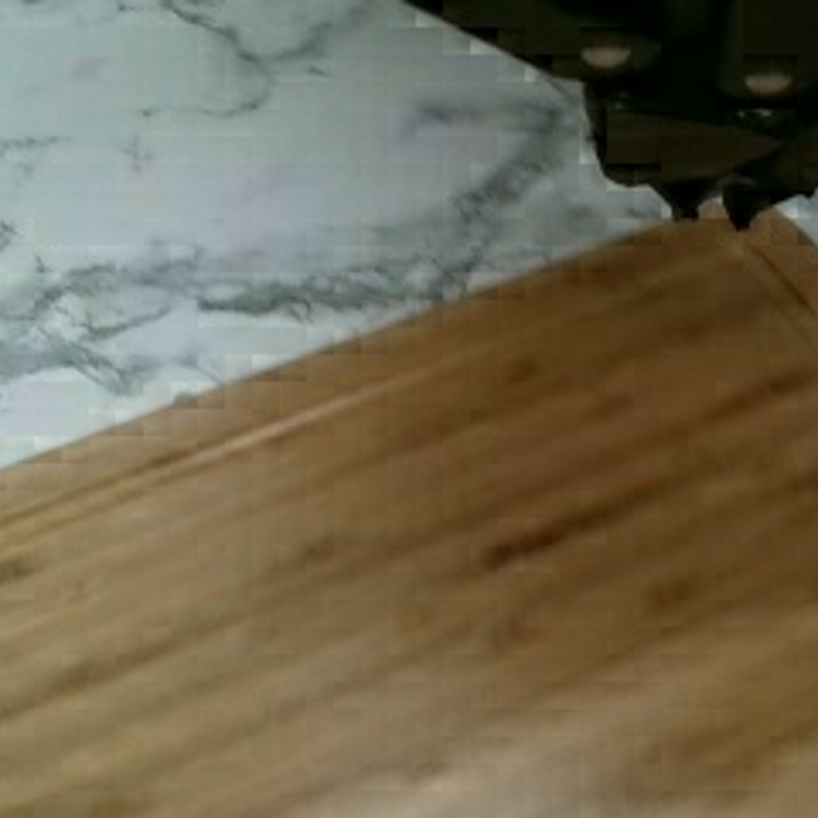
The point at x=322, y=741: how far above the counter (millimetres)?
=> 20 millimeters
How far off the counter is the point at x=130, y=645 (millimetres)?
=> 19 millimeters
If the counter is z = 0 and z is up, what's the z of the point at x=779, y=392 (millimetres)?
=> 18 millimeters
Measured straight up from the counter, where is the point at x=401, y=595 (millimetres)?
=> 19 millimeters
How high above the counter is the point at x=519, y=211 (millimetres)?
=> 0 millimeters
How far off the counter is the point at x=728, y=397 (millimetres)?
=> 18 millimeters
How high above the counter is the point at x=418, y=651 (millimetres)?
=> 19 millimeters
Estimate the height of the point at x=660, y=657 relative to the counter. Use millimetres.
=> 19 millimeters
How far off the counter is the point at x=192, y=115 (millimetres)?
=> 0 millimeters
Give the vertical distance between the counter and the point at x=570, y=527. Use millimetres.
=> 19 millimeters
